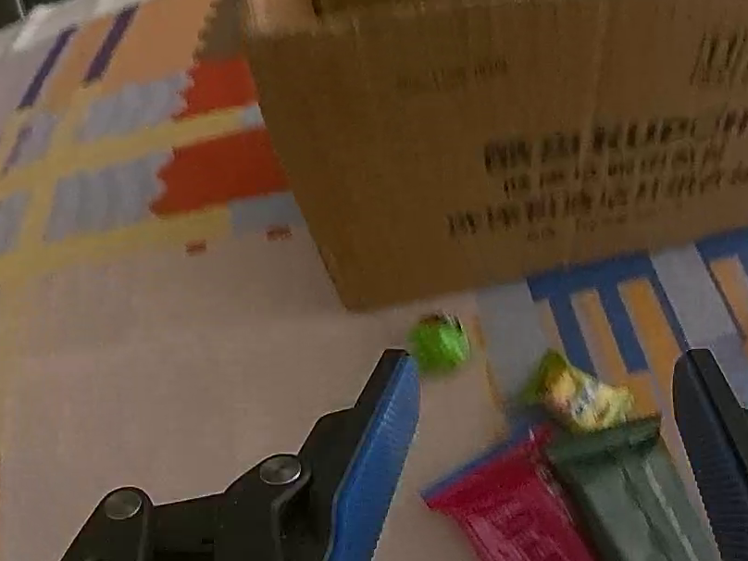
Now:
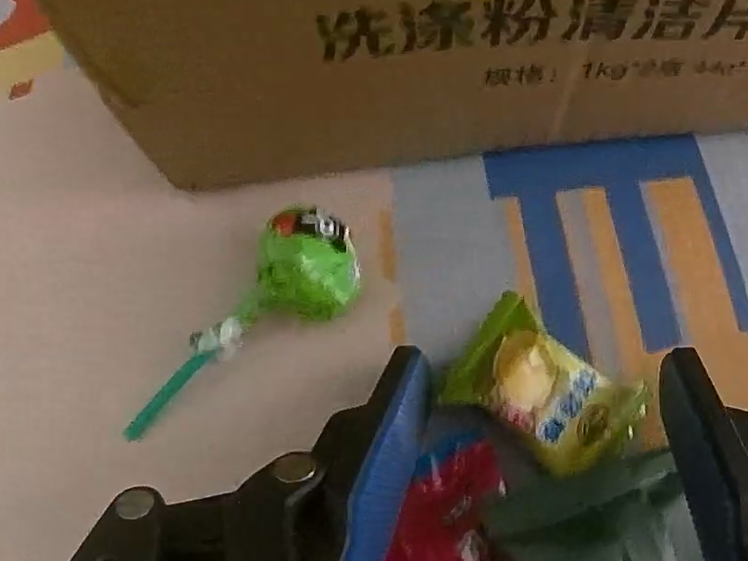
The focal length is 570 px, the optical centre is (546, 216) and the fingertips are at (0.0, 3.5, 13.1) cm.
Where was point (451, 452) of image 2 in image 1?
[527, 430]
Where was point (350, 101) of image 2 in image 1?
[459, 256]
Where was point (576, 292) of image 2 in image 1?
[585, 345]
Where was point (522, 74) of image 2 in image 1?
[545, 234]
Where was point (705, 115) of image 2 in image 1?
[651, 240]
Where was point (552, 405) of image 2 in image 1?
[578, 399]
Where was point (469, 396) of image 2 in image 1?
[534, 399]
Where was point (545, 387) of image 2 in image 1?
[573, 391]
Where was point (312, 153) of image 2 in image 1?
[436, 284]
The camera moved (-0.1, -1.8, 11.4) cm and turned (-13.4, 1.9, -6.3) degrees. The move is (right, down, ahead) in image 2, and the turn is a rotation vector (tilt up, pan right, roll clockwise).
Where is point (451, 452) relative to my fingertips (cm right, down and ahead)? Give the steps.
Match in image 1: (527, 430)
Lens distortion: significant, but it mostly cancels in the depth
Corrected for the turn = (527, 430) rotated by (13.4, -1.9, 6.3) degrees = (495, 284)
Disparity in y = 284 - 452 = -168 px
Pixels from centre = 284 - 216 = 68 px
Depth = (focal length * move down - pixels from centre * move ahead) / disparity = (570 * (-1.8) - 68 * 11.4) / (-168) = (-1026 - 775.2) / (-168) = -1801.2 / (-168) = 10.7 cm
Right of the camera ~ -1.9 cm
Down from the camera ~ 4.8 cm
From the fingertips = (right, down, depth) - fingertips = (-1.9, 4.8, 10.7) - (0.0, 3.5, 13.1) = (-1.9, 1.3, -2.4) cm
Between the fingers? maybe
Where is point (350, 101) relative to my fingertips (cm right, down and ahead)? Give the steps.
Match in image 1: (459, 256)
Lens distortion: too large to triangulate
Depth ~ 11.2 cm
Right of the camera ~ -4.1 cm
Down from the camera ~ -2.4 cm
From the fingertips = (right, down, depth) - fingertips = (-4.1, -2.4, 11.2) - (0.0, 3.5, 13.1) = (-4.1, -5.9, -1.9) cm
Between the fingers? no
